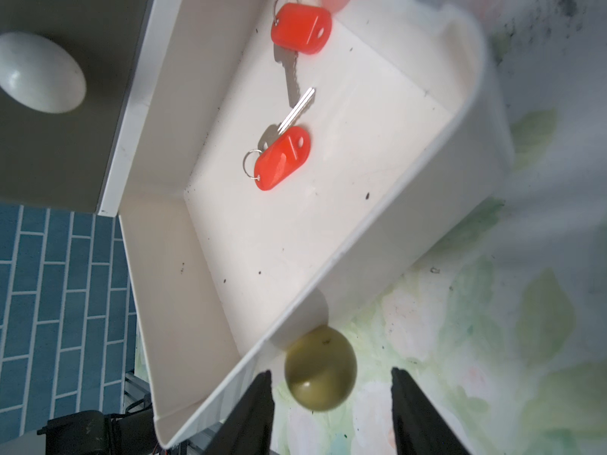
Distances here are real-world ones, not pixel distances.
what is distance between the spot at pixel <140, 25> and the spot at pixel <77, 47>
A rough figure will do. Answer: Approx. 3cm
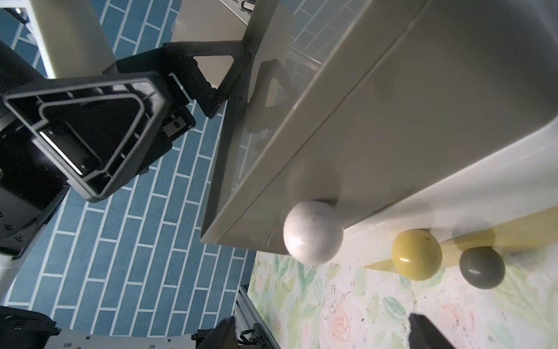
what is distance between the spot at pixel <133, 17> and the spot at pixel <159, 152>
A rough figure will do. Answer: Approx. 70cm
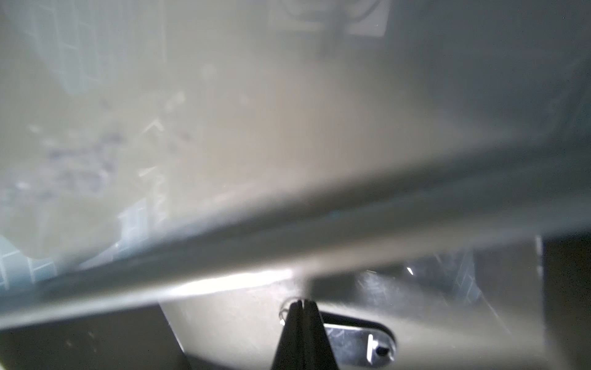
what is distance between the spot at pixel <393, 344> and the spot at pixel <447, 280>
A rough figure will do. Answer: Approx. 4cm
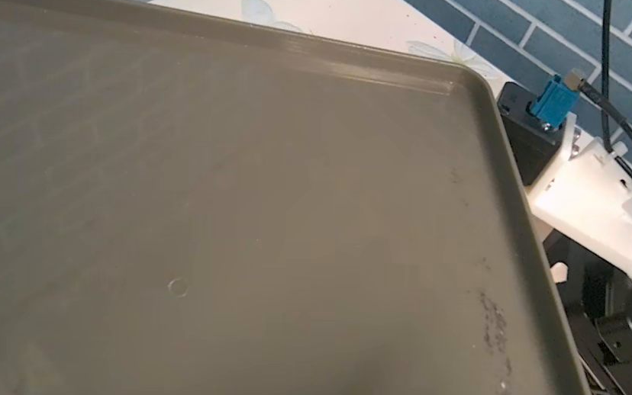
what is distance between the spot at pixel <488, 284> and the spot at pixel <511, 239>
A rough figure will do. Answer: Approx. 2cm
